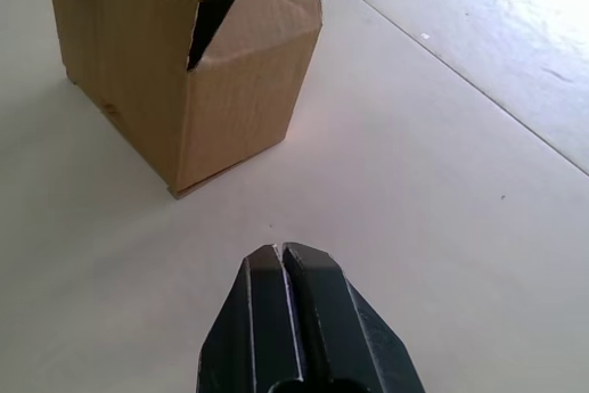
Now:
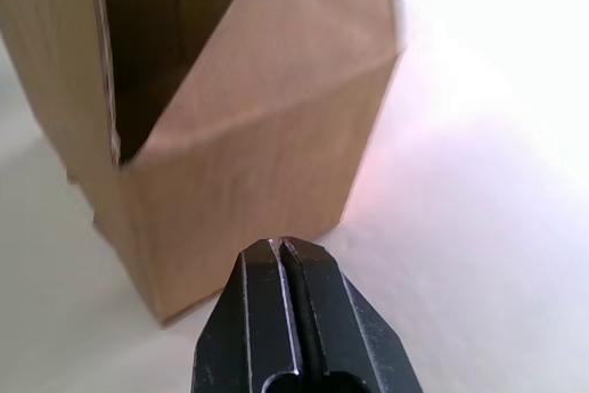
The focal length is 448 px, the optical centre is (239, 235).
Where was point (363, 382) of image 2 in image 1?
on the gripper
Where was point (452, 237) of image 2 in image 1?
[332, 217]
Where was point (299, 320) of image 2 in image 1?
on the gripper
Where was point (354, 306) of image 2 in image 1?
on the gripper
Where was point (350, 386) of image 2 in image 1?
on the gripper
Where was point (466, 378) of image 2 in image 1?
hidden
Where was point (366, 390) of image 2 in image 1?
on the gripper
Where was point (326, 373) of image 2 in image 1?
on the gripper
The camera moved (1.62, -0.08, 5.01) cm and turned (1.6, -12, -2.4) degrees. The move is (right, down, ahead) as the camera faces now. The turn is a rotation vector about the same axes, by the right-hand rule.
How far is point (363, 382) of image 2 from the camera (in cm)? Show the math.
Same point in image 1: it moves with the camera, so can't triangulate
Depth ≈ 5.7 cm
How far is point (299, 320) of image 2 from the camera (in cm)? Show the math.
Same point in image 1: it moves with the camera, so can't triangulate
Depth ≈ 6.6 cm
